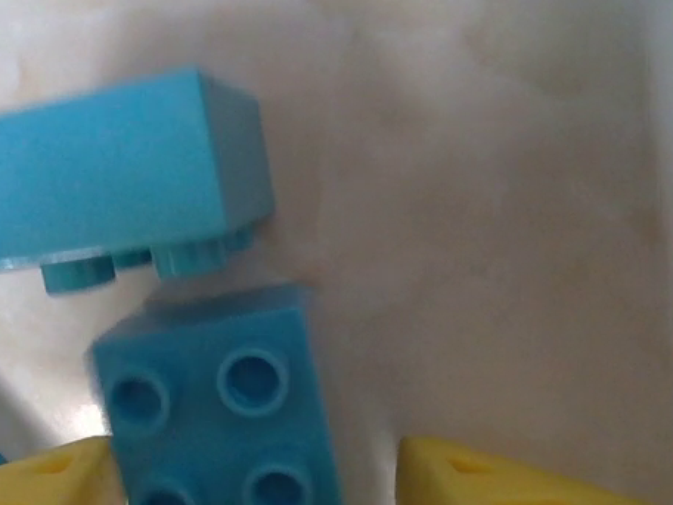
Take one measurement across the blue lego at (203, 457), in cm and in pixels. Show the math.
Actual size ~ 3.0 cm
Endpoints: (121, 473), (327, 434)
Size in pixels = sqrt((327 - 121)**2 + (473 - 434)**2) = 210 px
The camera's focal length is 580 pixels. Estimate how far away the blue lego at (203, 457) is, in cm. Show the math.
Depth = focal length * actual size / size in pixels = 580 * 3.0 / 210 = 8.3 cm
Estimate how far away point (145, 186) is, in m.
0.07
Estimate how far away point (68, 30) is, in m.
0.10
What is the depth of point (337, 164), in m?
0.09
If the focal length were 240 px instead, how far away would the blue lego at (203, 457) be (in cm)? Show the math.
Depth = focal length * actual size / size in pixels = 240 * 3.0 / 210 = 3.4 cm
